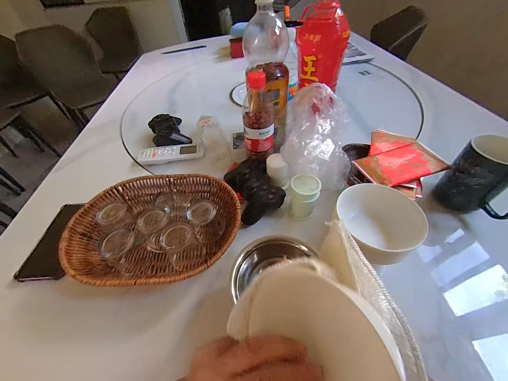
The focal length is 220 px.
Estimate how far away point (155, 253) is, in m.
0.33
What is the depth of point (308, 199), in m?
0.36
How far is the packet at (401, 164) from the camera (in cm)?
38.1
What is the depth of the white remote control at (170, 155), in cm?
54.9
